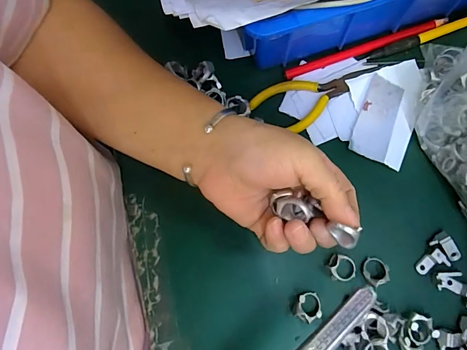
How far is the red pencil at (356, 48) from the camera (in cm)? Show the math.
Edge pixels: (285, 75), (446, 19)
True span across the line of sight ≈ 15.8 cm
Span in the image = √((446 − 285)² + (75 − 19)²) = 170 px
Focal length ≈ 370 px
Depth = focal length × true span ÷ span in the image = 370 × 15.8 ÷ 170 = 34.4 cm
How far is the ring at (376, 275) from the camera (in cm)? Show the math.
Edge pixels: (375, 257), (375, 287)
True span across the line of sight ≈ 2.5 cm
Span in the image = 287 − 257 = 30 px
Depth = focal length × true span ÷ span in the image = 370 × 2.5 ÷ 30 = 30.8 cm
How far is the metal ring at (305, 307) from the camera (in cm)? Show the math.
Edge pixels: (308, 291), (308, 324)
True span across the line of sight ≈ 2.6 cm
Span in the image = 324 − 291 = 33 px
Depth = focal length × true span ÷ span in the image = 370 × 2.6 ÷ 33 = 29.2 cm
